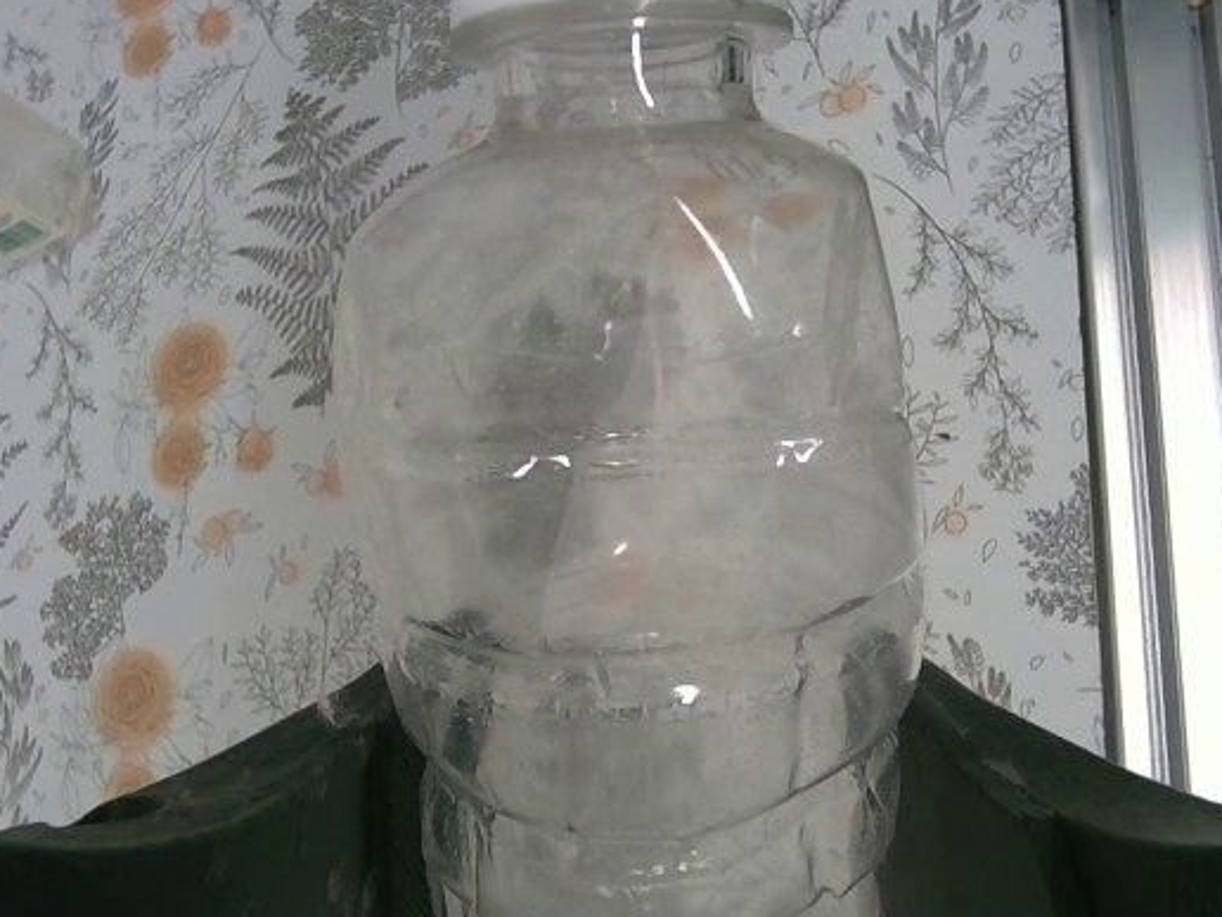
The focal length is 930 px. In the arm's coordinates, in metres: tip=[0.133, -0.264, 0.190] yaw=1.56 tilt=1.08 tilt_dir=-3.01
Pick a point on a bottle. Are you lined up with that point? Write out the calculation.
Bottle: pixel (628, 458)
Where the gripper would land, going straight down: (666, 637)
Offset right in the image ≈ 0.018 m (measured parallel to the ground, though from here the point appears left of the landing spot)
Offset up in the image ≈ 0.008 m
Image right, in the arm's axes = (cos(yaw), sin(yaw)) = (cos(1.56), sin(1.56)) = (0.011, 1.000)
Image up, in the arm's axes = (-sin(yaw), cos(yaw)) = (-1.000, 0.011)
Move = offset right × image right + offset up × image up = 0.018 × (0.011, 1.000) + 0.008 × (-1.000, 0.011) = (-0.008, 0.018) m
New position = tip + move = (0.133, -0.264) + (-0.008, 0.018) = (0.125, -0.246) m
Distance to move = √((-0.008)² + 0.018²) = 0.01970 m
Lined up (within 0.02 m)? 0.01970 < 0.02, so yes
